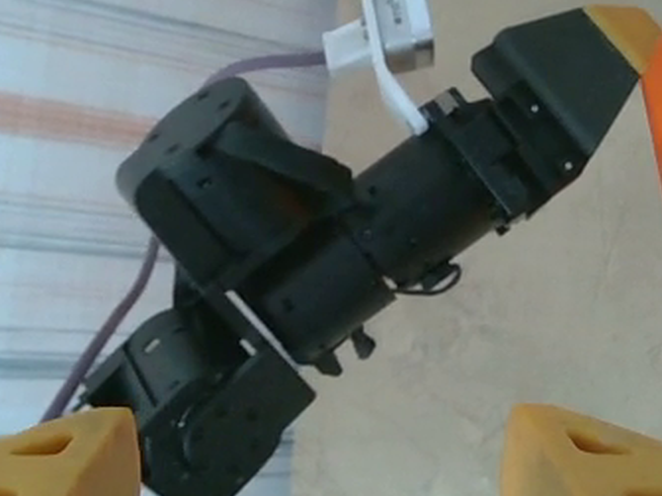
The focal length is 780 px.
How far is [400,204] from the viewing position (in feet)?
1.08

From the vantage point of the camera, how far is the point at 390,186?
1.087 feet

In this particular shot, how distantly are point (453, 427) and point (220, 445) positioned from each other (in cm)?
29.8

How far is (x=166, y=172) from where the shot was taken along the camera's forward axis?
29.7cm

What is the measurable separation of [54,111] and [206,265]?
0.46 meters

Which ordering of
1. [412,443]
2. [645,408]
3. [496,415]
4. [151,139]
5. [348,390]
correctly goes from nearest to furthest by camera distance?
[151,139]
[645,408]
[496,415]
[412,443]
[348,390]

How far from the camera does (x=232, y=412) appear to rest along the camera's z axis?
319 millimetres

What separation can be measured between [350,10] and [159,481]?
1.865ft

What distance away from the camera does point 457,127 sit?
31.5cm

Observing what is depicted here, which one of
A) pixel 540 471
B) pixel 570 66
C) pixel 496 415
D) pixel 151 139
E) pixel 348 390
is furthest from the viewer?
pixel 348 390

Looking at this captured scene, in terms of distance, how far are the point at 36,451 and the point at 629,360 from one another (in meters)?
0.42

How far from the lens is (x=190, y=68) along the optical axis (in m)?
0.77

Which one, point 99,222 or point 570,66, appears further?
point 99,222

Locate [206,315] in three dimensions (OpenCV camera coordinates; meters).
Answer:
(-0.055, 0.029, 0.345)

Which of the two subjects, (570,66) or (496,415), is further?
(496,415)

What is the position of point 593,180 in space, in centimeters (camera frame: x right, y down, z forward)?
(16.3, -4.2, 48.3)

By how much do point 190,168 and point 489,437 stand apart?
339 millimetres

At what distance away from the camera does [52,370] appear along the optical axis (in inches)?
28.35

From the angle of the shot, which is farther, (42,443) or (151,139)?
(151,139)

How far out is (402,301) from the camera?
25.72 inches

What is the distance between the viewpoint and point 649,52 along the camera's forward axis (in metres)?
0.30

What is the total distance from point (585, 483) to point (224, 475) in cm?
27.1

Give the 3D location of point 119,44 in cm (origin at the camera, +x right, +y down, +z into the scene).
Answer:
(-20.4, -19.6, 73.0)
